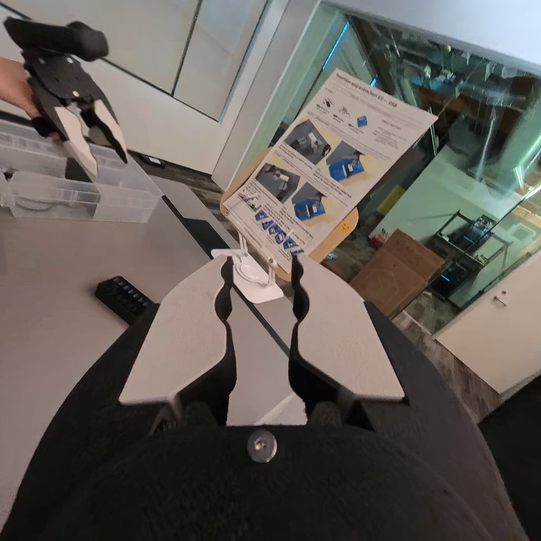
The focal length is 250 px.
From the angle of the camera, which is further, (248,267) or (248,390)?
(248,267)

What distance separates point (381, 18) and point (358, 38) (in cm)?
182.7

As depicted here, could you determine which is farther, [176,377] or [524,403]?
[524,403]

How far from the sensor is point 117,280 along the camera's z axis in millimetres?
453

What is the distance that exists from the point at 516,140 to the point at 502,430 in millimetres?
5244

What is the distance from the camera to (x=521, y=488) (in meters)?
0.60

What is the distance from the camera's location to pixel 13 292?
14.40 inches

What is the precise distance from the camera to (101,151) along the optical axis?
65.6 centimetres

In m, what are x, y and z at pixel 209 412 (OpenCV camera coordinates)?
(-0.015, 0.034, 0.059)

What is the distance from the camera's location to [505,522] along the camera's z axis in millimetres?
44

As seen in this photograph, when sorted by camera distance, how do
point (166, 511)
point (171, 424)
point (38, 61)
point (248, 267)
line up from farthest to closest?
point (248, 267) → point (38, 61) → point (171, 424) → point (166, 511)

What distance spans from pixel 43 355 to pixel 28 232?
27.2 cm

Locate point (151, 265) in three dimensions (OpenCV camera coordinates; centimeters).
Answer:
(-27.4, -1.1, 56.9)

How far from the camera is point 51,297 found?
1.283 feet

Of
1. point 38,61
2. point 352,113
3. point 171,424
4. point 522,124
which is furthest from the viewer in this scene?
point 522,124

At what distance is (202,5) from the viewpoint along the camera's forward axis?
2.50 metres

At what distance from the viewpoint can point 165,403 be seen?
61mm

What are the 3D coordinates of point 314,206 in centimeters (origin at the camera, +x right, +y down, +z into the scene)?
(10.3, -15.0, 59.3)

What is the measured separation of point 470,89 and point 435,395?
4.88 m

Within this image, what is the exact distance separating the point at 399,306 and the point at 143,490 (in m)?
2.98

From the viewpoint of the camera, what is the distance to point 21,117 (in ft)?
7.05

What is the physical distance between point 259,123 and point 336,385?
3760mm

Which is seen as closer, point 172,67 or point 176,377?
point 176,377
